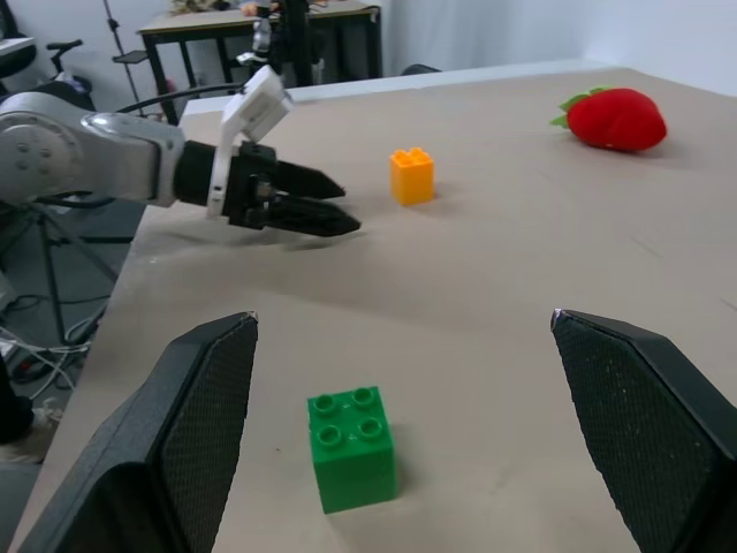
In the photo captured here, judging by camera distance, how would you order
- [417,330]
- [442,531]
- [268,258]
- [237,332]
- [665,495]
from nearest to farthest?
1. [665,495]
2. [237,332]
3. [442,531]
4. [417,330]
5. [268,258]

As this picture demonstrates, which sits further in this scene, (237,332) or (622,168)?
(622,168)

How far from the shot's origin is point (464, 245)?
34.6 centimetres

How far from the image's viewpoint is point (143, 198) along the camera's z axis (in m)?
0.344

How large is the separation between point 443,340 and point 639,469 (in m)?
0.188

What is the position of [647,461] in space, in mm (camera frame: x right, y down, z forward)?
(44, 29, 70)

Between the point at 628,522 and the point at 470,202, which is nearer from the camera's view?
the point at 628,522

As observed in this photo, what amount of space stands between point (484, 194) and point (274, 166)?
19.5 centimetres

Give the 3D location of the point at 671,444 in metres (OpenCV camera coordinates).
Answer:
(0.044, 0.024, 0.065)

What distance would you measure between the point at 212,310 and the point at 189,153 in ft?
0.417

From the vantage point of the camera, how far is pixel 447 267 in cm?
32.2

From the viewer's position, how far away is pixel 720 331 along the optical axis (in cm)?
25.3

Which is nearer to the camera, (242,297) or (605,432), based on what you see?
(605,432)

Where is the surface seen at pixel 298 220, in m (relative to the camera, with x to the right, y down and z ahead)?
(-0.050, -0.041, 0.349)

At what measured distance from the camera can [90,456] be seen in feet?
0.189

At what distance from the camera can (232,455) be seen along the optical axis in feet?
0.271

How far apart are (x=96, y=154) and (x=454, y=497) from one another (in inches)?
12.28

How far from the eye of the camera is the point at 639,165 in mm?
453

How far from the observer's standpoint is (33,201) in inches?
12.55

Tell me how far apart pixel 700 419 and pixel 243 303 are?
272 mm

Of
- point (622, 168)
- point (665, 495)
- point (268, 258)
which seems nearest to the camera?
point (665, 495)

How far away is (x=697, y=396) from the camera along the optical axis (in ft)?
0.211

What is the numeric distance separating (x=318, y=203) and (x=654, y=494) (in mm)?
313
